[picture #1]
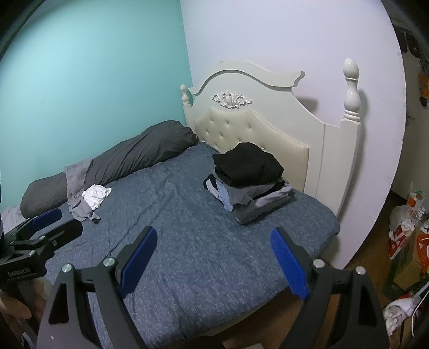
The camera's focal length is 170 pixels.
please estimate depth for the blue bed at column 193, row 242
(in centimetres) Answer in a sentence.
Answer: Its depth is about 59.6 centimetres.
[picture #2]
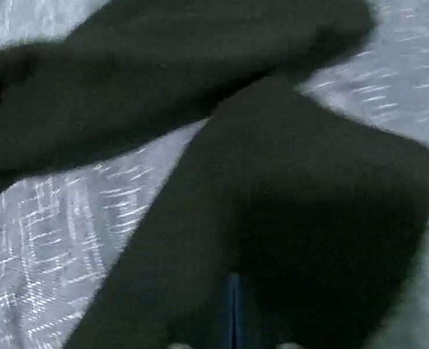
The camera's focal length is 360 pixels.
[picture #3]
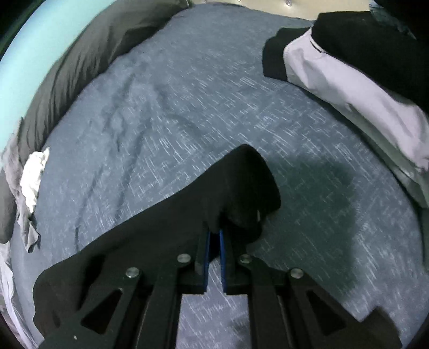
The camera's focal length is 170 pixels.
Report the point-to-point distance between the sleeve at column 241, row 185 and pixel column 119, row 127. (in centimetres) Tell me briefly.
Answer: About 23.8 centimetres.
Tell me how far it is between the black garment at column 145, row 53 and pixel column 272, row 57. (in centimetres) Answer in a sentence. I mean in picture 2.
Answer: It's about 5.4 centimetres.
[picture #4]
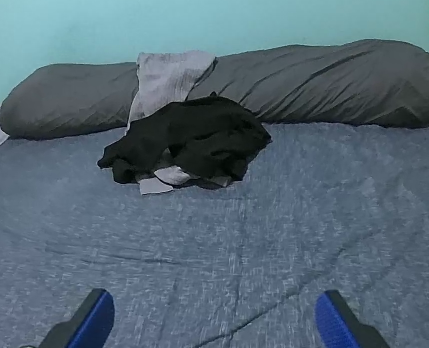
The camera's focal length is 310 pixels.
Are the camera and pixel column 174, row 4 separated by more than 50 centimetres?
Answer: yes
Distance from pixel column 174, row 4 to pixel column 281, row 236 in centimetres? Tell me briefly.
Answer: Best guess: 99.8 centimetres.
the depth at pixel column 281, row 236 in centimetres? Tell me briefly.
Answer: Depth: 58.1 centimetres.
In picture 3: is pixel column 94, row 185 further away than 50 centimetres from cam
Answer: no
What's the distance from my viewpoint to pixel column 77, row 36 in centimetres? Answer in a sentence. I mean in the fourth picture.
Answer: I'd estimate 118.0 centimetres.
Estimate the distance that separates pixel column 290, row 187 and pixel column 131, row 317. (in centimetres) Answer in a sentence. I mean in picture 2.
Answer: It comes to 8.2 centimetres.
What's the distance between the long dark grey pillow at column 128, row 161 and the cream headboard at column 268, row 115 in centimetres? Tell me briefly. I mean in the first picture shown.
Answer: approx 101.7 centimetres
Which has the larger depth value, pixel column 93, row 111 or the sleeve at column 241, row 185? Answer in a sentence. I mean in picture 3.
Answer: Pixel column 93, row 111 is further.
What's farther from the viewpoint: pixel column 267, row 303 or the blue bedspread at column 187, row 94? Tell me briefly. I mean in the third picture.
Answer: The blue bedspread at column 187, row 94, by depth.
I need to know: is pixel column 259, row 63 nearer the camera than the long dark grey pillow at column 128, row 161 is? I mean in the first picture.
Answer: yes
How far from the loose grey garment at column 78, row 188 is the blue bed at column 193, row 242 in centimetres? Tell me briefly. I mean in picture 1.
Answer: 104.7 centimetres
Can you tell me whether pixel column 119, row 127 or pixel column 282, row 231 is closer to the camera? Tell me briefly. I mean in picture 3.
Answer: Pixel column 282, row 231, it seems.
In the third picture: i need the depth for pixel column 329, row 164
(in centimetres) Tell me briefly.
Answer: 12.3 centimetres from the camera.
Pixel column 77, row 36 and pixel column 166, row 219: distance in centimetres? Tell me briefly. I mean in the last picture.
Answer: 103.6 centimetres
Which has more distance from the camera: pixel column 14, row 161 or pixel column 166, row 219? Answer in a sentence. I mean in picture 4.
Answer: Pixel column 14, row 161 sits farther back.
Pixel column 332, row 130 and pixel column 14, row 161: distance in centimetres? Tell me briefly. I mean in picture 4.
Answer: Around 112.8 centimetres, point to point.
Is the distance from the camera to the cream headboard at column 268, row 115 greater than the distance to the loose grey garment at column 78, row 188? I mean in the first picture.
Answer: no
